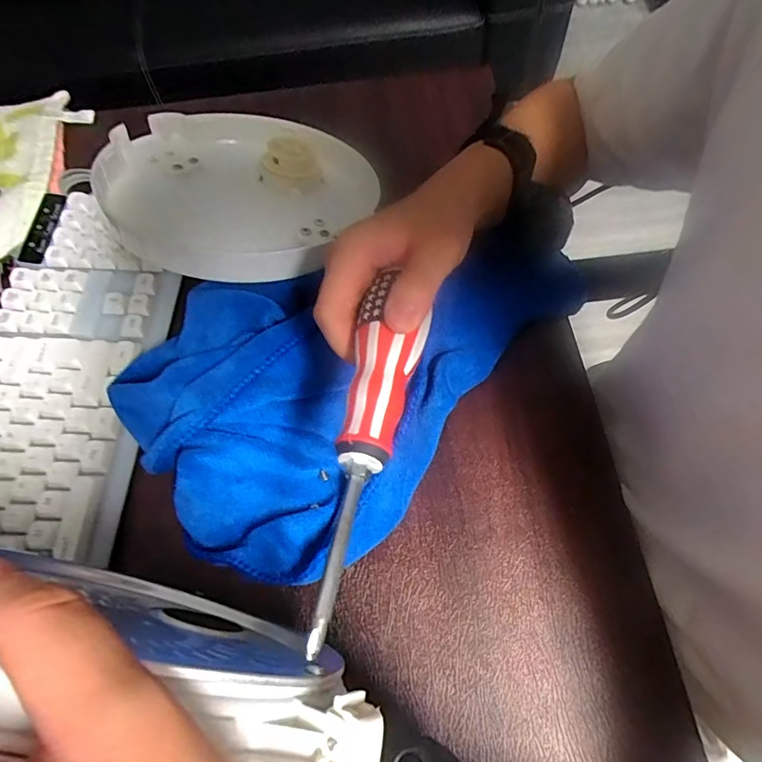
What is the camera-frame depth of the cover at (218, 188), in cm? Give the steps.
Edge pixels: (90, 186), (380, 186)
True size across the view: about 22.4 cm
Size in the image = 380 - 90 = 290 px
Focal length: about 480 px
Distance from the camera = focal length * true size / size in the image = 480 * 22.4 / 290 = 37.1 cm
